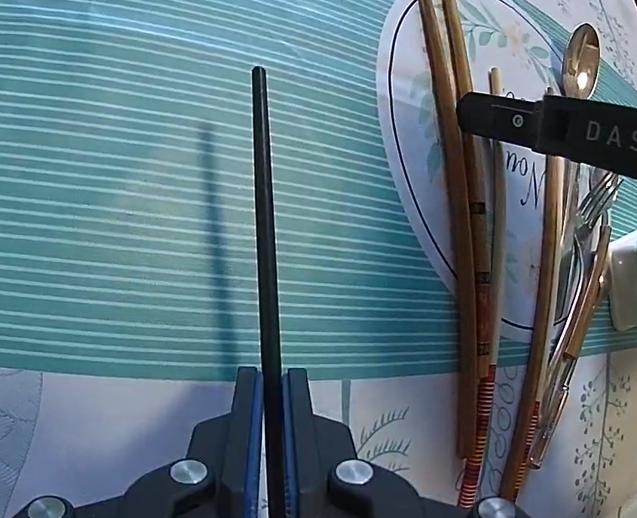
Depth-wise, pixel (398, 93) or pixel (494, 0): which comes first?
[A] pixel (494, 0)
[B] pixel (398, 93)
[B] pixel (398, 93)
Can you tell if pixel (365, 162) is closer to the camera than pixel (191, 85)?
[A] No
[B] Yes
[A] No
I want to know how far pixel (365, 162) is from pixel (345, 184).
14 millimetres
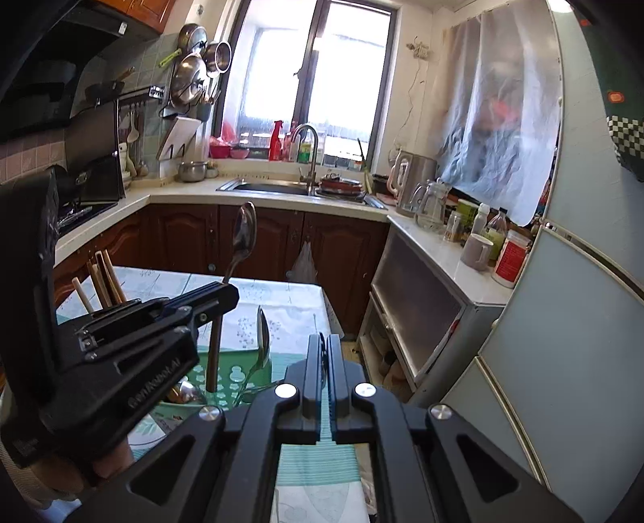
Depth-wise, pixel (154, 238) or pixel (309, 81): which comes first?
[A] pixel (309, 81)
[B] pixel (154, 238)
[B] pixel (154, 238)
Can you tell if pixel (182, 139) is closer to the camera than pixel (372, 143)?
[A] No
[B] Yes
[B] Yes
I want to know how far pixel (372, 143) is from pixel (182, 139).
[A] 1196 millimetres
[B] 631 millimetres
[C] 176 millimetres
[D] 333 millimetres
[A] 1196 millimetres
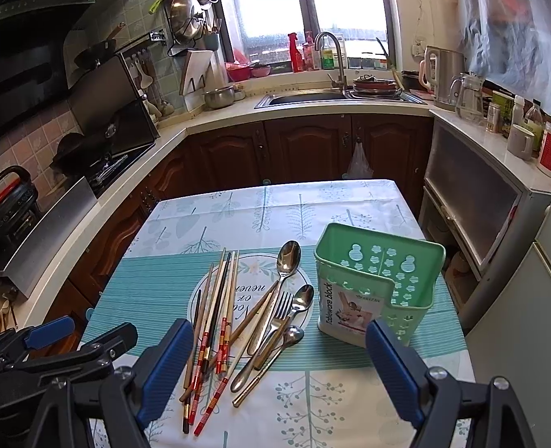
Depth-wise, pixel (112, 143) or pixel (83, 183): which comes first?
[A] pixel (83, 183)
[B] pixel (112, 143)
[A] pixel (83, 183)
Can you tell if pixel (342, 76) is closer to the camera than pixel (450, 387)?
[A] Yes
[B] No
[B] No
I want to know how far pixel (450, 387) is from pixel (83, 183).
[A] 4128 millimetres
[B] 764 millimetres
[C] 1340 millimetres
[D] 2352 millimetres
[B] 764 millimetres
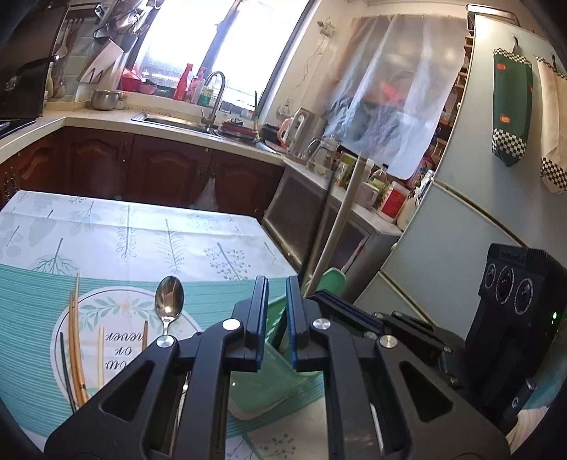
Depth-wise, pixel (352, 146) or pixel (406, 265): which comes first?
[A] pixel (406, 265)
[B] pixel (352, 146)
[A] pixel (406, 265)
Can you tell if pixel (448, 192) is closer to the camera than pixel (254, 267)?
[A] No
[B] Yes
[A] No
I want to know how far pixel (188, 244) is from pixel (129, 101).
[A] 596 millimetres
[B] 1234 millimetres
[B] 1234 millimetres
